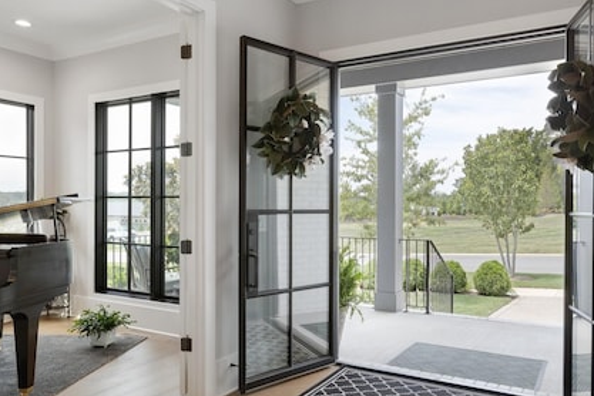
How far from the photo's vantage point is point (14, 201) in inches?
226

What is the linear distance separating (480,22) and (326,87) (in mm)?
1213

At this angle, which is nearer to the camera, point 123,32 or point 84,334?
point 84,334

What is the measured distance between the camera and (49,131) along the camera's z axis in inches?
238

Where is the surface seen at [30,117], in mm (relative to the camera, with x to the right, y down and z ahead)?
(-2954, -890, 5963)

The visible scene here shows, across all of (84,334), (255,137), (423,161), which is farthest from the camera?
(423,161)

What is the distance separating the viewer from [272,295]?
3596mm

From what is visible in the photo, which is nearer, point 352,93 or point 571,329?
point 571,329

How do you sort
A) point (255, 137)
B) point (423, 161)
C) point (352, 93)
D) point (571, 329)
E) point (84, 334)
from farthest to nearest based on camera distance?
point (423, 161) > point (352, 93) > point (84, 334) > point (255, 137) > point (571, 329)

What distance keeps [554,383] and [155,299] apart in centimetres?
375

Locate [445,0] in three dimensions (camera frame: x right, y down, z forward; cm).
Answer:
(101, -134, 348)

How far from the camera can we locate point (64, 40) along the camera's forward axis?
5.77m

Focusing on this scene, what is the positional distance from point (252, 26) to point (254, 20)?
0.05 meters

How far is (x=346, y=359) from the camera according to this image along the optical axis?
4.15m

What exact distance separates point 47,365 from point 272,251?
2047 millimetres

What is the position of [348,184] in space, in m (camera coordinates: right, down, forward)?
(1.02, -0.26, 10.14)

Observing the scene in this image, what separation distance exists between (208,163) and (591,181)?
2224 mm

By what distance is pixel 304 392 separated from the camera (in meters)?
3.38

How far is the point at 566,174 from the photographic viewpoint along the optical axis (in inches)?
116

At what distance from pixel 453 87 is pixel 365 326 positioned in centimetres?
574

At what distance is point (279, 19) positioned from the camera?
13.2ft

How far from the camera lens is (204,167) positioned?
3.29 meters

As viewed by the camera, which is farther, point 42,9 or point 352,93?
point 352,93
